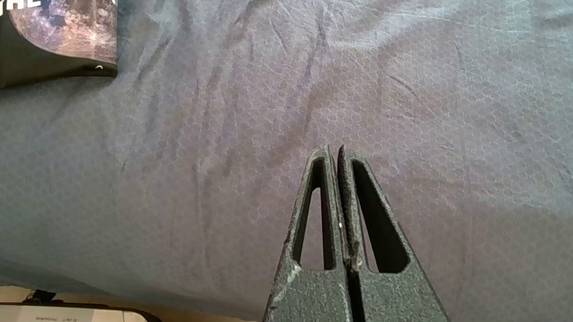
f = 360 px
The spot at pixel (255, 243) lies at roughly 27.0 cm from the camera.
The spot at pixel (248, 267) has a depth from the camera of 26.7 cm.
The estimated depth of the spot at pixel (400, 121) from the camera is 29.4 cm.
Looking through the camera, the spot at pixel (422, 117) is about 29.4 cm away.
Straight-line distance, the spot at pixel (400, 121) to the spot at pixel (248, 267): 16.5 cm.
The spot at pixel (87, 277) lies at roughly 28.6 cm from the camera.
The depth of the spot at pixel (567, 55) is 30.9 cm.
